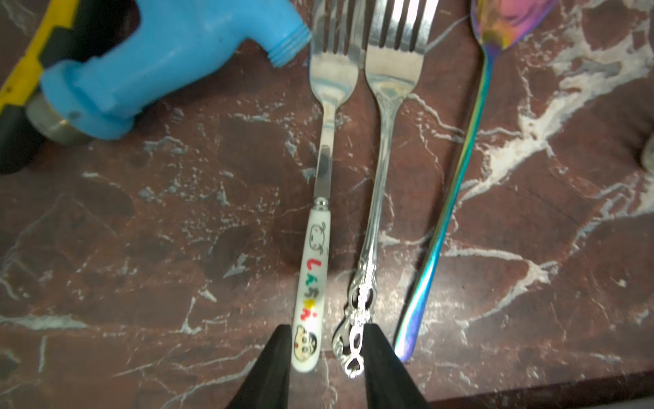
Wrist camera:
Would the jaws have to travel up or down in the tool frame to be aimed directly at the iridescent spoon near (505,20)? Up.
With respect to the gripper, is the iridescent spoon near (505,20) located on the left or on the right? Right.
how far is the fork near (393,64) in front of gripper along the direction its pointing About 61 mm.
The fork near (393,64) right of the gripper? Yep.
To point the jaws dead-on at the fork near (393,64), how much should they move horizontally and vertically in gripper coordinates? Right by 32 mm; up by 94 mm.
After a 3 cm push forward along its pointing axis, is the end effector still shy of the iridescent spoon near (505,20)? Yep.
